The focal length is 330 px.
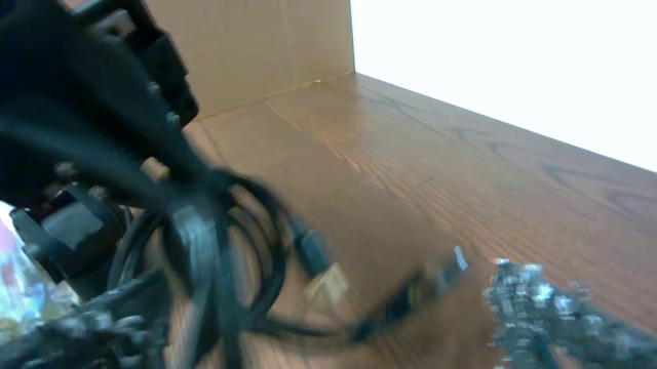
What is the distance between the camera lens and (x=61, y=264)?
32.4 cm

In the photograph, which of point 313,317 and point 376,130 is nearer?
point 313,317

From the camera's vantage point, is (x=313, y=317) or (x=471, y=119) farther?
(x=471, y=119)

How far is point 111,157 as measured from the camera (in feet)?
0.385

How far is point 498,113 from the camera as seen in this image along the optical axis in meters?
0.714

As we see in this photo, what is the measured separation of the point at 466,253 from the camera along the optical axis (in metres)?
0.433

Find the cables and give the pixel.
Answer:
(222, 251)

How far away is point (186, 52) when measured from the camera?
0.860 m

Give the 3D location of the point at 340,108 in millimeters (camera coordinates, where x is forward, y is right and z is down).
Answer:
(879, 39, -197)

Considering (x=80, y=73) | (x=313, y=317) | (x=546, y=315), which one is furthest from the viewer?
(x=313, y=317)

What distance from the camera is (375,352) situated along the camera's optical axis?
0.344 m

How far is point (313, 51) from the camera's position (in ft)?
3.358

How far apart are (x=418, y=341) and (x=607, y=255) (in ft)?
0.867

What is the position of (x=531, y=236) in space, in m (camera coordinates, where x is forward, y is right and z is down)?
(0.442, 0.274, 0.072)

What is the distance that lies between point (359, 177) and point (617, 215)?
0.375m

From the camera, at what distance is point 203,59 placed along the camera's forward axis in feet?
2.913

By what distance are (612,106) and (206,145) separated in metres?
0.796

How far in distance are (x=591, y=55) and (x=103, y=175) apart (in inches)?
27.03

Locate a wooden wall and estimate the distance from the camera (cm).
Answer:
(246, 51), 93.2 cm
